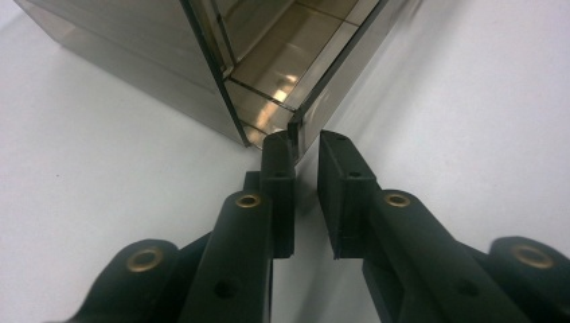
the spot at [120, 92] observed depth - 14.3cm
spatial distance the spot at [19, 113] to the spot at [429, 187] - 19.2cm
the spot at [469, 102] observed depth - 12.3cm
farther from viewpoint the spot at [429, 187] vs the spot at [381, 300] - the spot at [429, 187]
